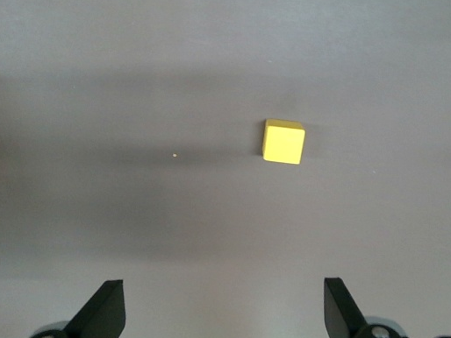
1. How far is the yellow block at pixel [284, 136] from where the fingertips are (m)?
0.305
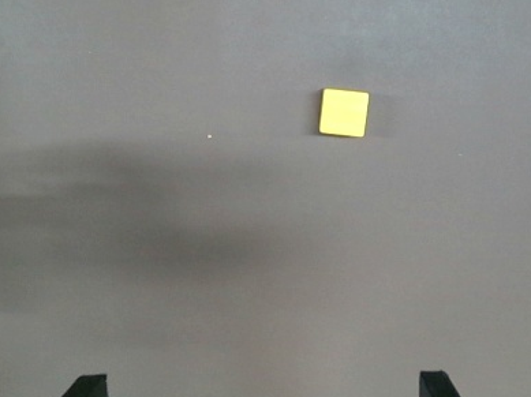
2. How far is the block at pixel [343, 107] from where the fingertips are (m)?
0.450
